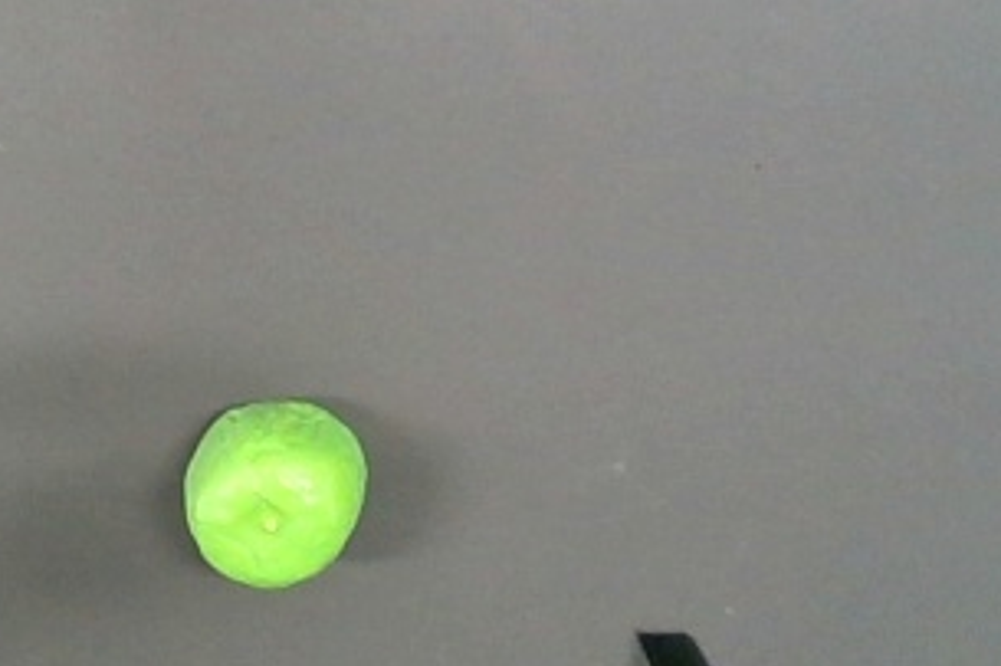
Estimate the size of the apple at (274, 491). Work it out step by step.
Physical span ≈ 7.6 cm
Opposite edges: (274, 401), (274, 588)
Span in pixels = 588 − 401 = 187 px
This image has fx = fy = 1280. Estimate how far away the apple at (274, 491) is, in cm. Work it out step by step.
Depth = focal length × physical span ÷ span in pixels = 1280 × 7.6 ÷ 187 = 52.0 cm
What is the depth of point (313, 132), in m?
0.548
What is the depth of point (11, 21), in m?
0.543
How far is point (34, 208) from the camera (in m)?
0.557
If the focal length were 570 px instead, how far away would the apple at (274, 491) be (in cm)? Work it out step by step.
Depth = focal length × physical span ÷ span in pixels = 570 × 7.6 ÷ 187 = 23.2 cm
